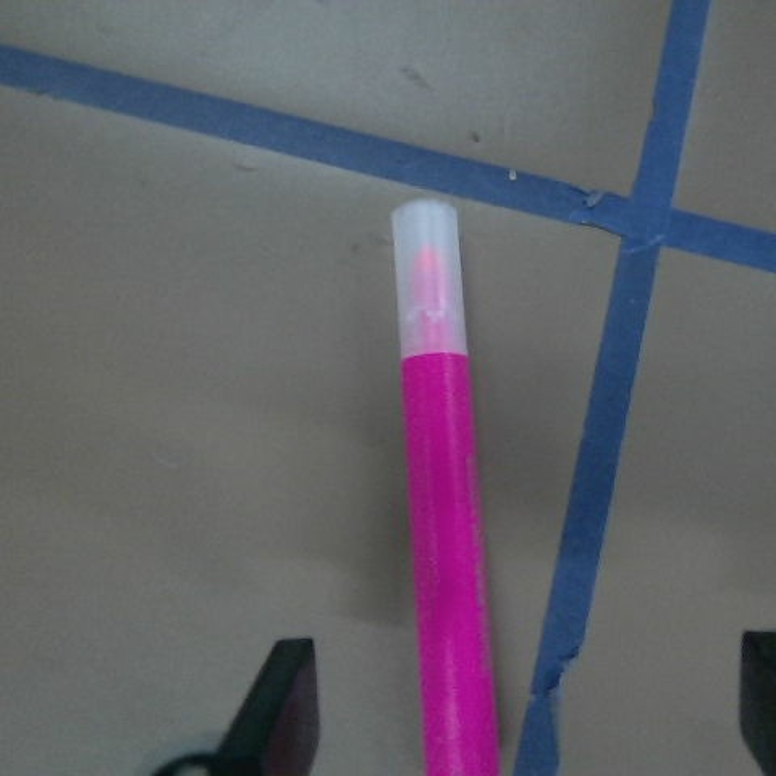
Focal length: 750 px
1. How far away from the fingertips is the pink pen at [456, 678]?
It measures 15 mm.
